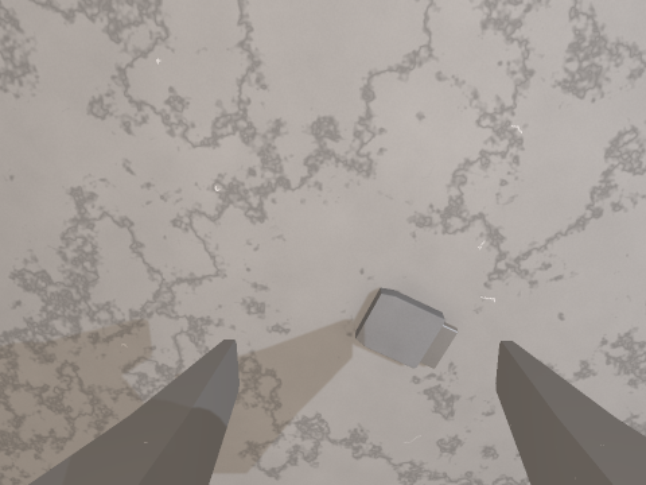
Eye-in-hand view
- From the camera's viewpoint, is the spot at (x=525, y=134) closer in than the spot at (x=233, y=438)? (Y/N)
= Y
- How far from the camera would you say the spot at (x=37, y=210) is, in cm?
= 22.1
- Depth to the spot at (x=241, y=357), please. Give it in cm.
= 23.8
- Length of the straight line joining the plug seen at (x=405, y=329) and the spot at (x=584, y=2), in cm?
= 14.6
- Estimate the true distance between the spot at (x=233, y=438) and the spot at (x=525, y=134). Give it in cm.
= 19.5
- Give the depth of the spot at (x=584, y=2) relative to the camera. Give it in cm.
= 18.3
- What is the depth value of the spot at (x=486, y=379), in cm?
= 23.5
- Find the distance between the plug seen at (x=405, y=329) and the camera. Give it in cm.
= 22.0
